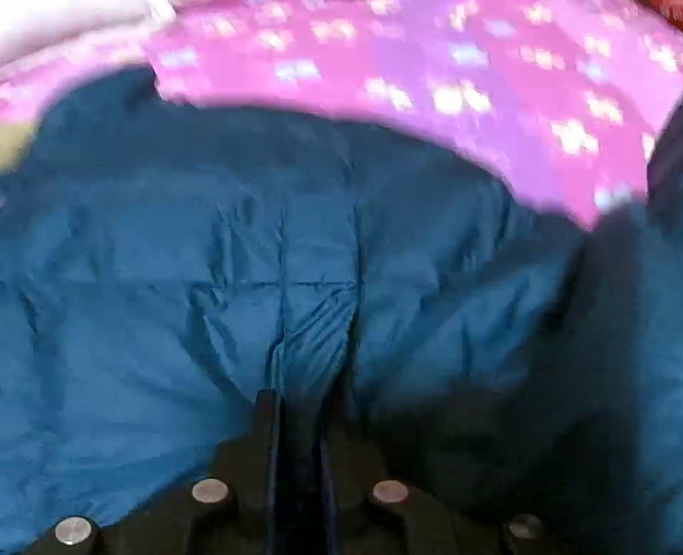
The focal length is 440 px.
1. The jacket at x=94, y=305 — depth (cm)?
approx. 12.8 cm
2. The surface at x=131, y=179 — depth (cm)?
approx. 17.9 cm
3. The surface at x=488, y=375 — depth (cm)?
approx. 12.2 cm
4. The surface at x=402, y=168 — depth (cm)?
approx. 18.7 cm
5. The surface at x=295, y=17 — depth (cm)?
approx. 42.4 cm
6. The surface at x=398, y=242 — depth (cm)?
approx. 15.4 cm
